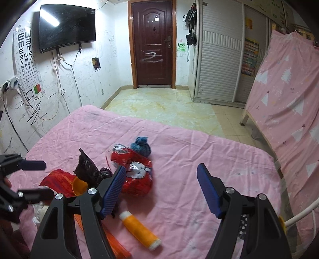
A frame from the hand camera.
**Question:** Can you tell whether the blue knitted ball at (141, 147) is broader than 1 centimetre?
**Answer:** Yes

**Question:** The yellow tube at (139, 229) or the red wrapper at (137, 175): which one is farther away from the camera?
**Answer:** The red wrapper

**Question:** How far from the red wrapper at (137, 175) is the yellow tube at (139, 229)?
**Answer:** 6.8 centimetres

